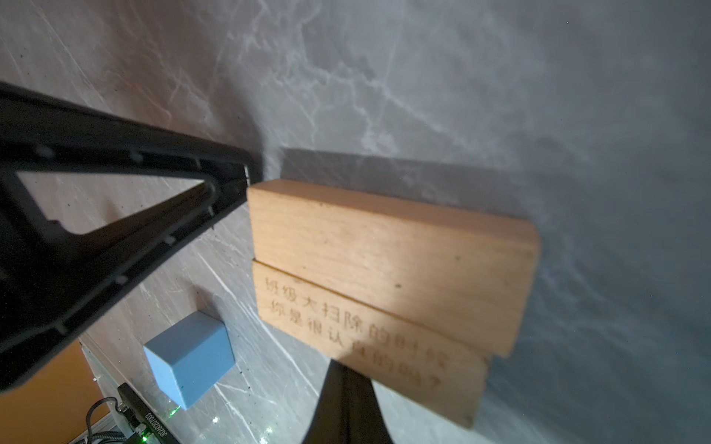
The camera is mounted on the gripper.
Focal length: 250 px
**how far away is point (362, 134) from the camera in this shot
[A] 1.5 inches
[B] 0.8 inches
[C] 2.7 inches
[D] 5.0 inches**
C

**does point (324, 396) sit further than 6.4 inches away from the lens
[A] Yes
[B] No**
B

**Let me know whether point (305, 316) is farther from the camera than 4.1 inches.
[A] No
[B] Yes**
A

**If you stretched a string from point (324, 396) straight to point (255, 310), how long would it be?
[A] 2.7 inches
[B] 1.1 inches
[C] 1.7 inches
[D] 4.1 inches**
A

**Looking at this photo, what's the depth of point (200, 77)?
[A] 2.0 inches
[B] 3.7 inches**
B

